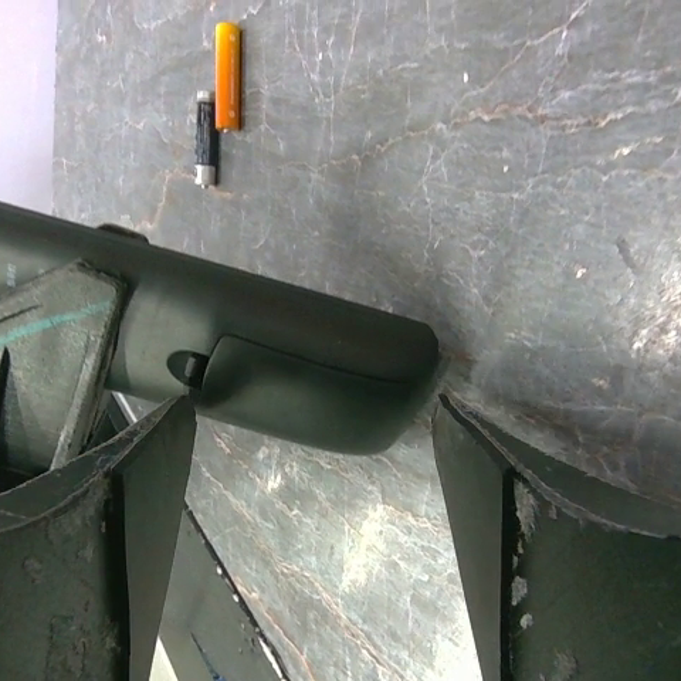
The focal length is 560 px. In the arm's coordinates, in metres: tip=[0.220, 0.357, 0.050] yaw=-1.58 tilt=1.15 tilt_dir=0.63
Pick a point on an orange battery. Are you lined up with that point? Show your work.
Orange battery: pixel (226, 31)
Going straight down, the gripper lands at: (312, 409)
Gap right in the picture ≈ -0.094 m
Gap up in the picture ≈ 0.144 m
Picture right, in the arm's axes = (cos(yaw), sin(yaw)) = (cos(-1.58), sin(-1.58)) = (-0.009, -1.000)
Picture up, in the arm's axes = (-sin(yaw), cos(yaw)) = (1.000, -0.009)
Move = gap right * picture right + gap up * picture up = -0.094 * (-0.009, -1.000) + 0.144 * (1.000, -0.009) = (0.145, 0.093) m
Goal = tip + move = (0.220, 0.357) + (0.145, 0.093) = (0.365, 0.450) m
Length of the move = sqrt(0.145^2 + 0.093^2) = 0.172 m
Lined up (within 0.02 m)? 0.172 >= 0.02, so no
